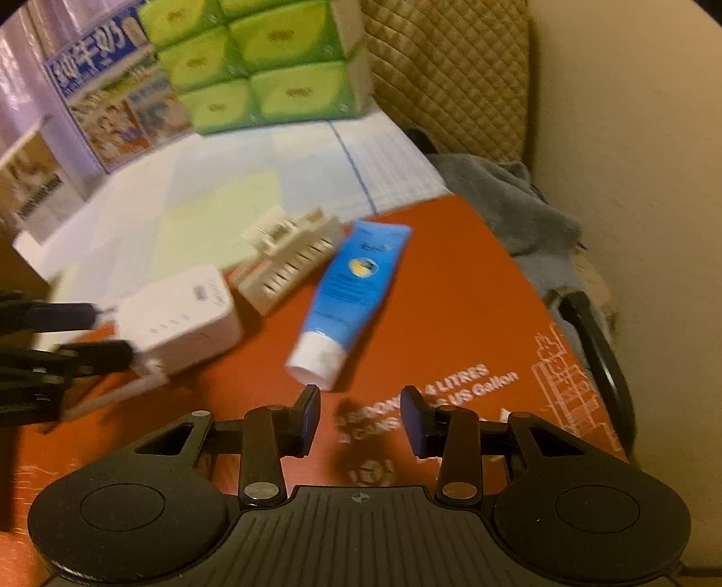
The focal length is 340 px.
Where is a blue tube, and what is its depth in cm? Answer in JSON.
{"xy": [356, 289], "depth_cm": 22.2}
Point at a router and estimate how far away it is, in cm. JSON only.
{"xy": [180, 311], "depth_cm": 20.2}
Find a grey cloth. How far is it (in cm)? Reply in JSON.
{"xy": [510, 203], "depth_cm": 50.8}
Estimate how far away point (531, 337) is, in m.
0.20
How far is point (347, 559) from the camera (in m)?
0.04
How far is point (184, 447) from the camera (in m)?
0.07
